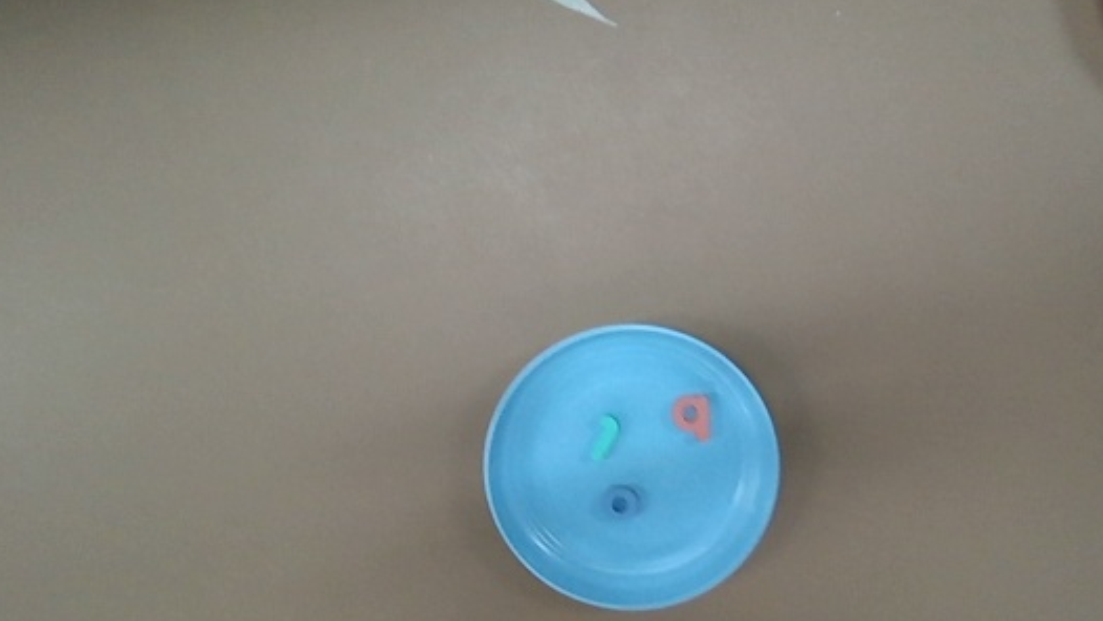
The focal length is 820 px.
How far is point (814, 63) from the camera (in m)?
0.532
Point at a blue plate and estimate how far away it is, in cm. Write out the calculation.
Position in the image: (563, 546)
Edges: (483, 467), (781, 467)
Span in the image = 781 - 483 = 298 px
True span ≈ 19.9 cm
Distance = focal length * true span / span in the image = 820 * 19.9 / 298 = 54.8 cm
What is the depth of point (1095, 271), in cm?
55.8
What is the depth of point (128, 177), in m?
0.531
